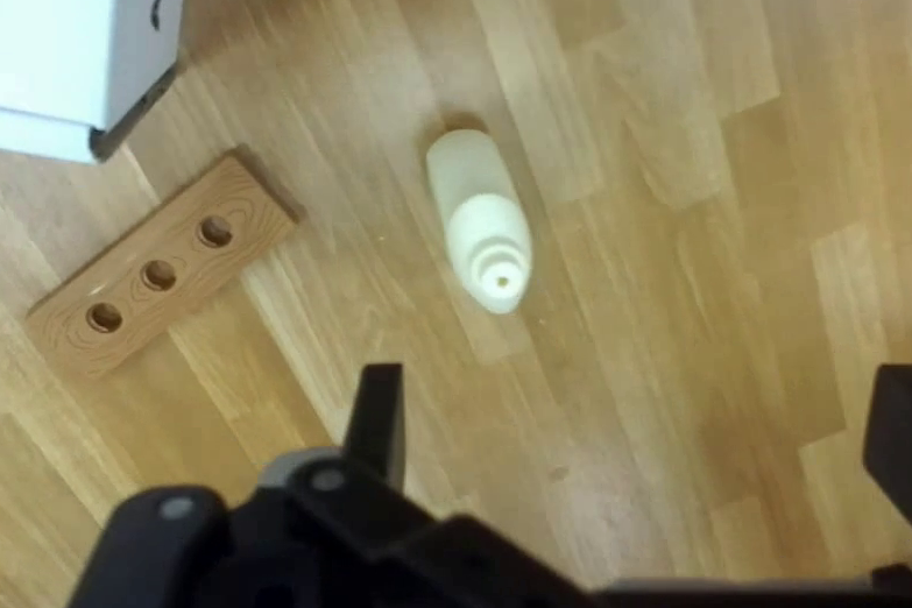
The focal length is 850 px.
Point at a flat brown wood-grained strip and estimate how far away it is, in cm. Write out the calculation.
Pixel: (189, 253)
Edges: (128, 233), (192, 312)
Size in the image = √((192 - 128)² + (312 - 233)²) = 102 px
Real size ≈ 4.1 cm
Distance from the camera = focal length × real size / size in the image = 850 × 4.1 / 102 = 34.2 cm
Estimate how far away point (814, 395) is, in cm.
42.2
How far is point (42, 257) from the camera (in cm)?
34.3
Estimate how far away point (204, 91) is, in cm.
32.2
